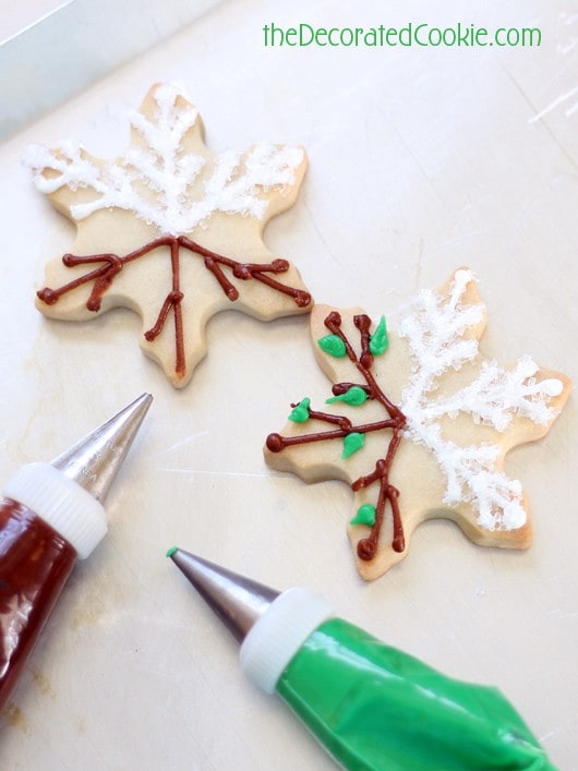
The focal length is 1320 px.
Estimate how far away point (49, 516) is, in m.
0.359
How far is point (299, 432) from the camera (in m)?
0.386
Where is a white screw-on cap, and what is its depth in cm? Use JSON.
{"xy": [281, 635], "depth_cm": 34.4}
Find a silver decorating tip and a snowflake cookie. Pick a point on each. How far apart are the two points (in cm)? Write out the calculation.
Silver decorating tip: at (226, 591), depth ≈ 35.7 cm
Snowflake cookie: at (420, 423), depth ≈ 38.4 cm
Gap in the image plane ≈ 7.1 cm
Depth gap = 38.4 − 35.7 = 2.7 cm
Total distance = √(gap in the image plane² + depth gap²) = √(7.1² + 2.7²) = 7.6 cm
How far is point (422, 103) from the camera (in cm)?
44.3
